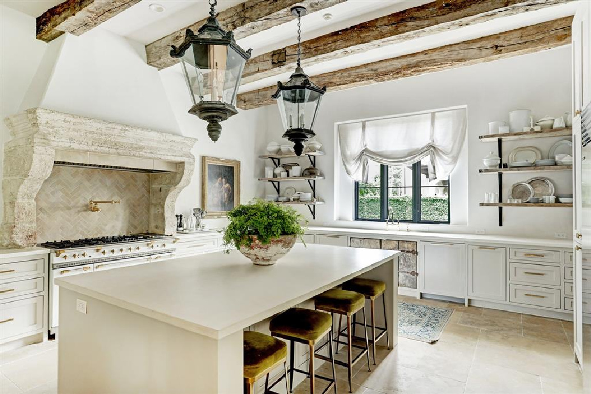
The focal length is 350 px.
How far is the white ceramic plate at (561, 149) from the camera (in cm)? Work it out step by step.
Opposite edges: (548, 152), (572, 146)
Real size ≈ 29.4 cm
Size in pixels = √((572 - 548)² + (152 - 146)²) = 25 px
Depth = focal length × real size / size in pixels = 350 × 29.4 / 25 = 411.6 cm
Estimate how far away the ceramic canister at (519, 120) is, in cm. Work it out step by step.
Opposite edges: (519, 109), (519, 132)
Real size ≈ 28.4 cm
Size in pixels = 132 - 109 = 23 px
Depth = focal length × real size / size in pixels = 350 × 28.4 / 23 = 432.2 cm
